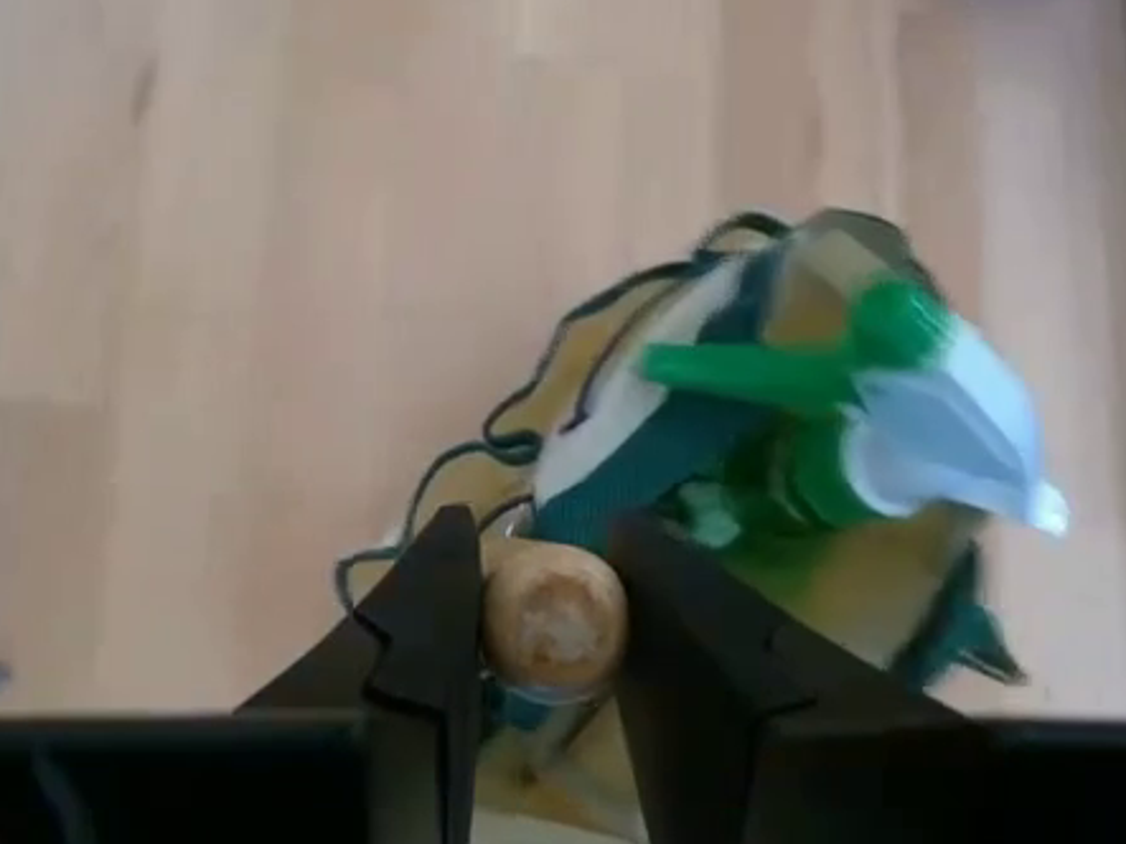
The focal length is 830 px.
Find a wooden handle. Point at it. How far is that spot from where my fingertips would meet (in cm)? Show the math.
Where the fingertips would meet: pixel (551, 547), depth ~ 10.9 cm
Wooden handle: pixel (557, 603), depth ~ 8.4 cm
Forward = object depth - fingertip depth = 8.4 - 10.9 = -2.5 cm
Right of the fingertips ~ -0.2 cm
Down from the fingertips ~ 0.2 cm
Total distance = sqrt(forward**2 + right**2 + down**2) = sqrt((-2.5)**2 + (-0.2)**2 + 0.2**2) = 2.5 cm
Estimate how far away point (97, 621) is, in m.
0.29
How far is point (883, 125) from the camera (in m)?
0.38
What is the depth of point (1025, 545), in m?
0.37
